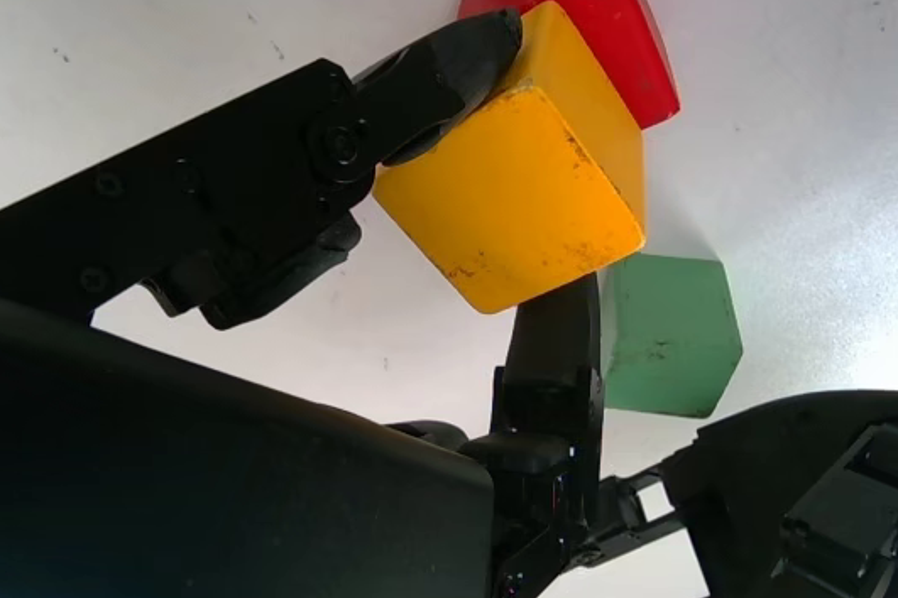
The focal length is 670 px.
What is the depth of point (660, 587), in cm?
48.7
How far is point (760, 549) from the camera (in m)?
0.232
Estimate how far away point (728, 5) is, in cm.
20.7
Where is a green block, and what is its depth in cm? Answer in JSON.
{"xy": [670, 335], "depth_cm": 25.9}
